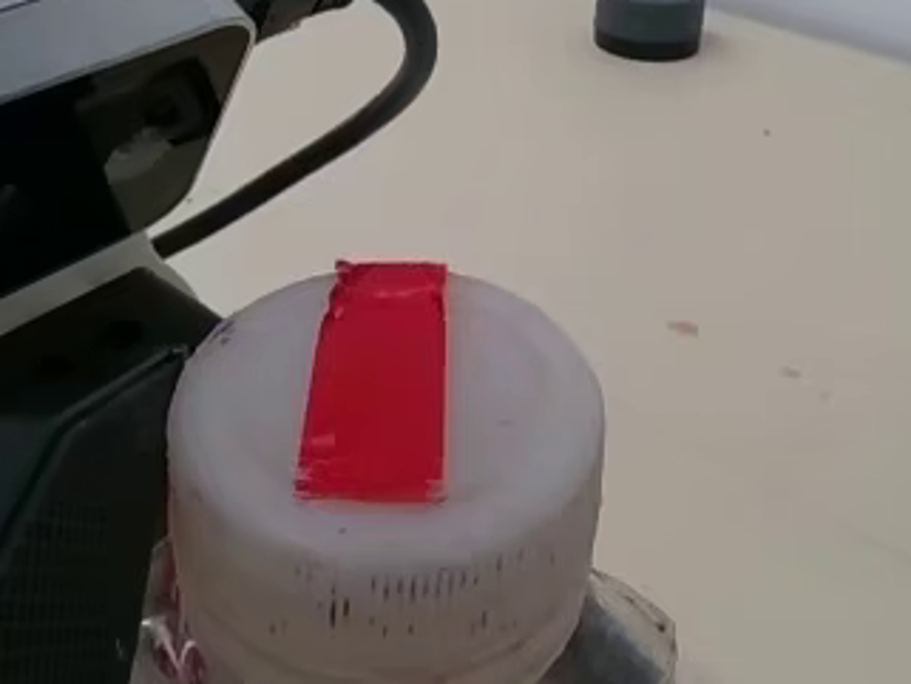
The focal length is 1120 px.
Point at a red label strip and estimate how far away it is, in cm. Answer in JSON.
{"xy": [373, 438], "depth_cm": 9.7}
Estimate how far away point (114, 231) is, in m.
0.15
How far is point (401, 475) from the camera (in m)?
0.09
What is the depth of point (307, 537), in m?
0.09
